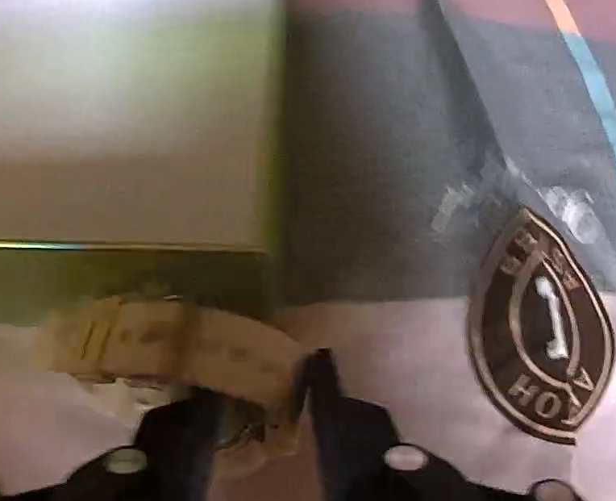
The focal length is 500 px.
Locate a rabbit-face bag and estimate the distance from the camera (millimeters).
This image doesn't seem to have a rabbit-face bag in it.
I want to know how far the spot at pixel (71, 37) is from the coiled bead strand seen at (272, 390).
I can't see the coiled bead strand here.
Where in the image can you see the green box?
(16, 272)
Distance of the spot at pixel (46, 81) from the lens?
About 212 millimeters.
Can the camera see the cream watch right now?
yes
